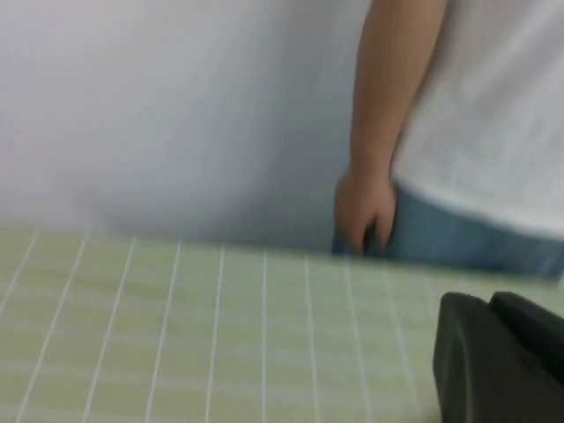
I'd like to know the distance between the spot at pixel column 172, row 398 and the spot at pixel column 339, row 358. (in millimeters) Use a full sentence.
A string stretched from the spot at pixel column 172, row 398 to the spot at pixel column 339, row 358 would measure 167 millimeters.
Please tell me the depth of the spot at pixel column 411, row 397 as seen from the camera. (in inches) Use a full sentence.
The camera is separated from the spot at pixel column 411, row 397 by 20.1 inches.
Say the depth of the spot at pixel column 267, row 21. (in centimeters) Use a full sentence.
The distance from the camera to the spot at pixel column 267, row 21 is 61.1 centimeters.
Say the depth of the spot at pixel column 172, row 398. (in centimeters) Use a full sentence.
Measured from the camera, the spot at pixel column 172, row 398 is 46.5 centimeters away.
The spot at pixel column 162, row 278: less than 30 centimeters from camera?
no
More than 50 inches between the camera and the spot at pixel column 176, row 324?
no
